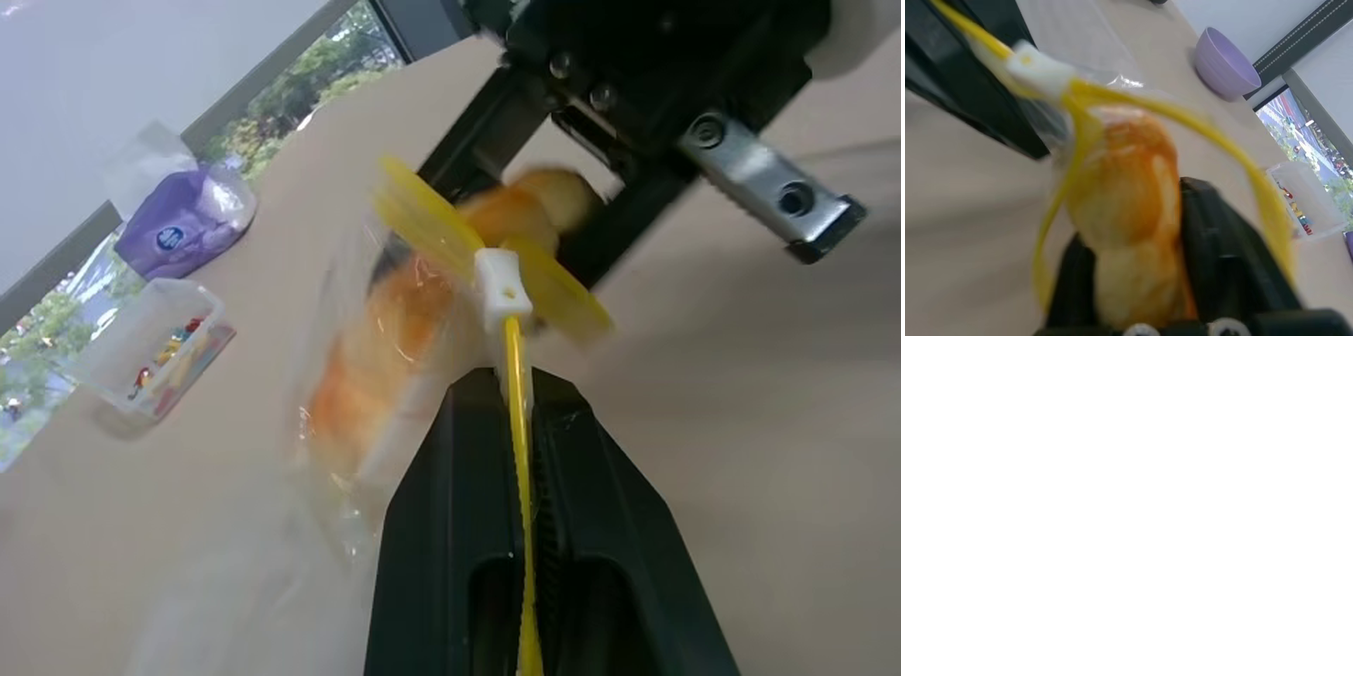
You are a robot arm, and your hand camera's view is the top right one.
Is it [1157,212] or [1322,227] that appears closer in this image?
[1157,212]

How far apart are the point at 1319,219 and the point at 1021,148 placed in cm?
40.3

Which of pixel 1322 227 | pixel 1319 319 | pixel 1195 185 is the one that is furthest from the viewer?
pixel 1322 227

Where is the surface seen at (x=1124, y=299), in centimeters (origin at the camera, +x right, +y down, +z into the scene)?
(0.0, 3.0, 6.2)

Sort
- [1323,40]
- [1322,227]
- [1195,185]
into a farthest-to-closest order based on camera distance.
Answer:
[1323,40]
[1322,227]
[1195,185]

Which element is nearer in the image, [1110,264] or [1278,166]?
[1110,264]

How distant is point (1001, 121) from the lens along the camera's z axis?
0.066 m

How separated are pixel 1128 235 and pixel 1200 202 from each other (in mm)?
19

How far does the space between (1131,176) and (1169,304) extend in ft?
0.098

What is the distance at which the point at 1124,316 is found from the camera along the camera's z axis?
61mm

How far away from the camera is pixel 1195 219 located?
0.211ft

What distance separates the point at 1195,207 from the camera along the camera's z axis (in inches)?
2.63

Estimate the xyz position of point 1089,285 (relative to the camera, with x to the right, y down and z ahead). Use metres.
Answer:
(-0.008, 0.027, 0.063)

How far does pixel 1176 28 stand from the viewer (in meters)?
0.492

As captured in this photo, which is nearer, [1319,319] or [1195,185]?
[1319,319]

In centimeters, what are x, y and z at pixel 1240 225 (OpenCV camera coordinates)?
(2.8, 1.4, 6.6)

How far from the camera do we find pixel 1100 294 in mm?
63

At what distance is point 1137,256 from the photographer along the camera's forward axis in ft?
0.206

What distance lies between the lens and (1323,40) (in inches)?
25.05

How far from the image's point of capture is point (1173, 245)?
0.064 meters
